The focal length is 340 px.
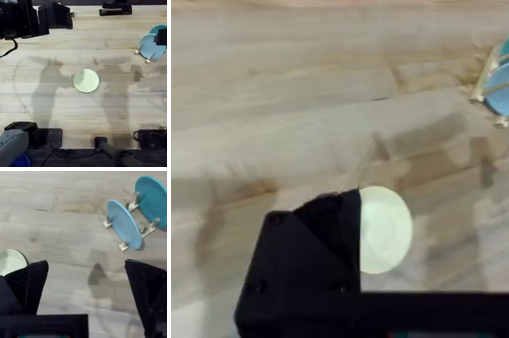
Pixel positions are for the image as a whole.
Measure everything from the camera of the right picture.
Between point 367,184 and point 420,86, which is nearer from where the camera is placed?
point 367,184

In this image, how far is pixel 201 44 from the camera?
40.2 cm

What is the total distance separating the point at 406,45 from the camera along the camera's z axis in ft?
1.713

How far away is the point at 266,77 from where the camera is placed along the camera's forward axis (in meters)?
0.427

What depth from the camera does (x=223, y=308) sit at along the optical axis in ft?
1.227

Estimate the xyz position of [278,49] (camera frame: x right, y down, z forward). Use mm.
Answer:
(-77, -151, 438)

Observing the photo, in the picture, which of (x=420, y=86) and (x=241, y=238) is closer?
(x=241, y=238)

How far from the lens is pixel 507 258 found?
557mm

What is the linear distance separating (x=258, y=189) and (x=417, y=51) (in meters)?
0.325

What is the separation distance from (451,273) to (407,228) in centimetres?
11.0

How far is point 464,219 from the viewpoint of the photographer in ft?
1.732

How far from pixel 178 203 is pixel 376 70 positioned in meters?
0.312

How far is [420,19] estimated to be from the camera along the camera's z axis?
1.777 ft

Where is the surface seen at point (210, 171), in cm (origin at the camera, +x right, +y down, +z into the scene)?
(-14.2, 0.3, 38.7)

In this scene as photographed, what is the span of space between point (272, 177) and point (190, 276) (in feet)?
0.444

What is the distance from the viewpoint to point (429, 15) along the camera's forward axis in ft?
1.806

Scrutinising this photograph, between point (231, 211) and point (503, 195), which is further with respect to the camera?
point (503, 195)
